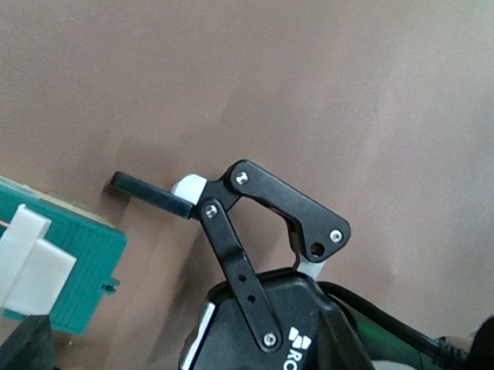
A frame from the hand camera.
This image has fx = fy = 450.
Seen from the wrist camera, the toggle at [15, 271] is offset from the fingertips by 2 in left.
